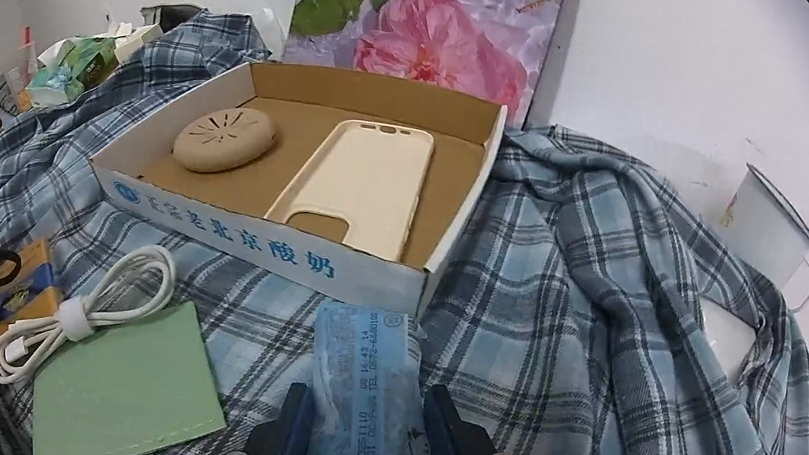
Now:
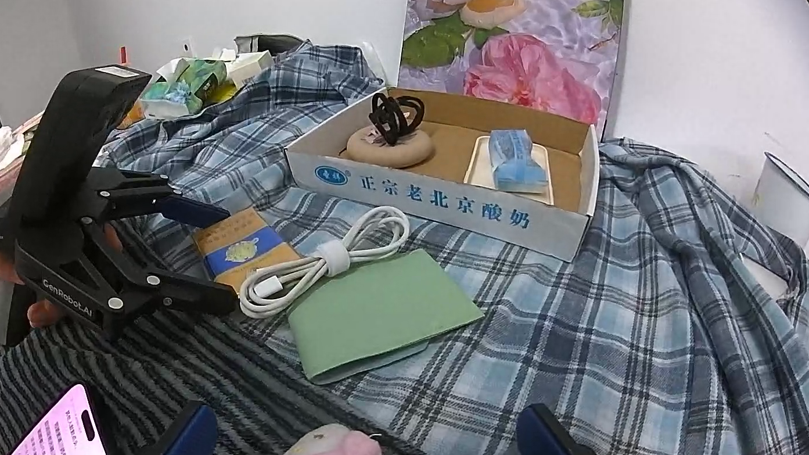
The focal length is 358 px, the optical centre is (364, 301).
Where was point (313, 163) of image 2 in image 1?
[110, 179]
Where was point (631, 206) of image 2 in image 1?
[543, 228]
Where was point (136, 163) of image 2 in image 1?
[2, 165]
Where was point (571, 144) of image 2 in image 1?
[474, 131]
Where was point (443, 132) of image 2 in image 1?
[307, 114]
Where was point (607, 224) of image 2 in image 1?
[497, 256]
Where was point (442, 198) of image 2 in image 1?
[222, 229]
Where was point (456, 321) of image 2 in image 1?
[183, 434]
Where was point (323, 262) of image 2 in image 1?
[60, 327]
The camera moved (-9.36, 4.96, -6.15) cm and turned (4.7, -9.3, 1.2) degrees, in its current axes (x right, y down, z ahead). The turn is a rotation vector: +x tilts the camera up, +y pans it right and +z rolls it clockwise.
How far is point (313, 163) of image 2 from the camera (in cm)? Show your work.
In image 1: (110, 179)
Lens distortion: too large to triangulate
Depth by eye ~ 27.0 cm
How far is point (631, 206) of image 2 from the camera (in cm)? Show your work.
In image 1: (543, 228)
Lens distortion: too large to triangulate
Depth by eye ~ 23.1 cm
